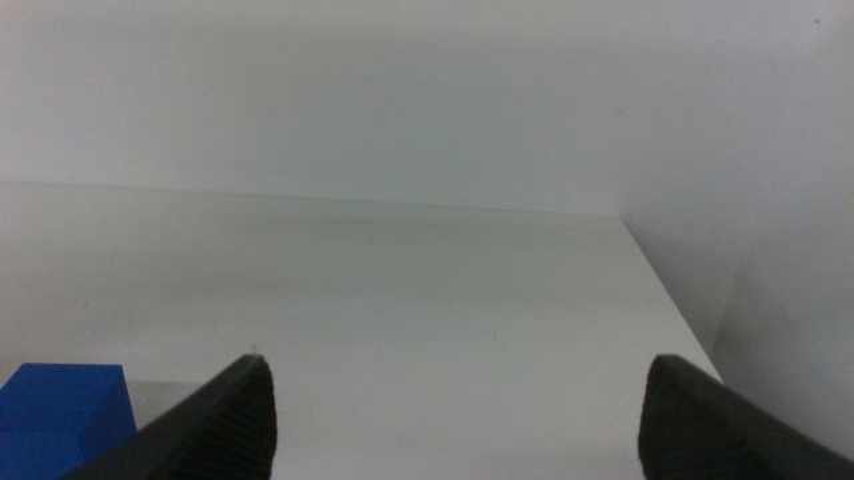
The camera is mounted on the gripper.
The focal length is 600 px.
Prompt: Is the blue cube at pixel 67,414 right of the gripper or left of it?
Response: Aligning the TCP with the blue cube at pixel 67,414 requires a shift to the left.

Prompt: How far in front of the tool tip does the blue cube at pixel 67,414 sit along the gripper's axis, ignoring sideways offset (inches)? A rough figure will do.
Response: Along where the gripper points, the separation between its tips and the blue cube at pixel 67,414 is 5 in.

